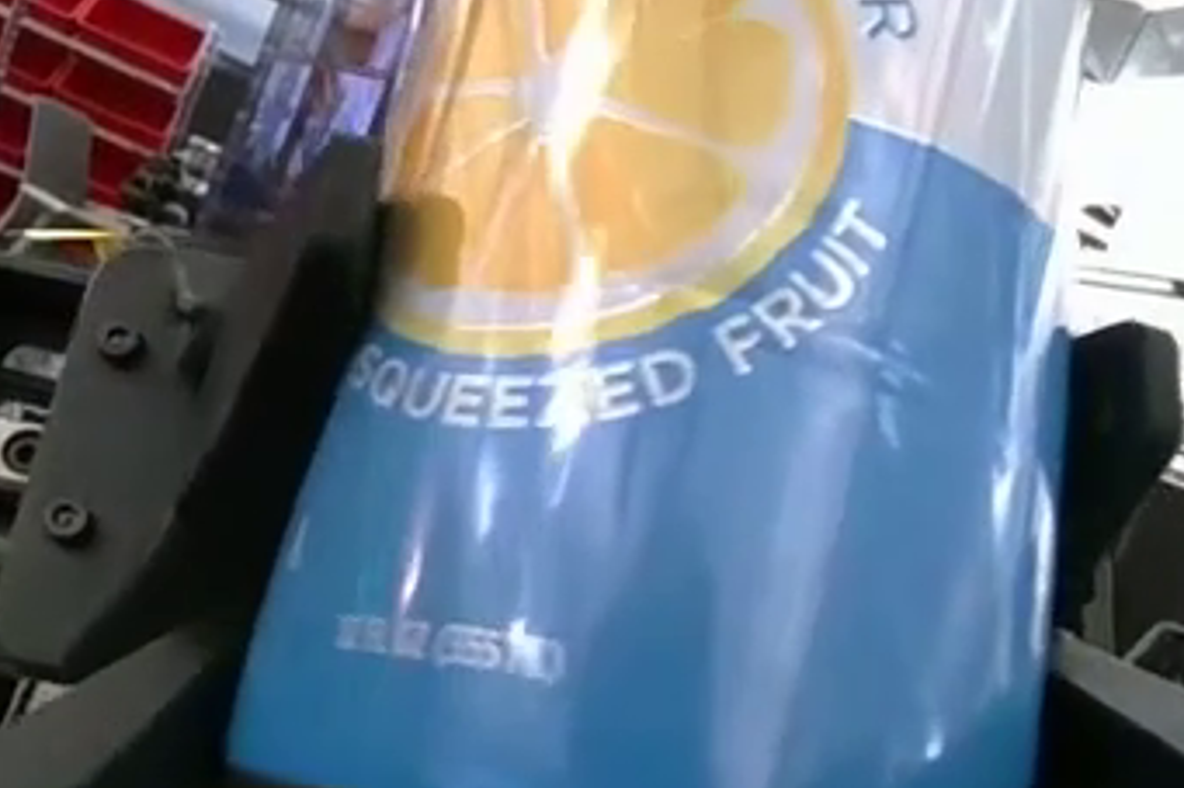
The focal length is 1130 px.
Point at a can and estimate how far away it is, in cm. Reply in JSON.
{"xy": [633, 737], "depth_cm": 7.6}
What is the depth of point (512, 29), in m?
0.09
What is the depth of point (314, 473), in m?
0.09
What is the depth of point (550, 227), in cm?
8.6
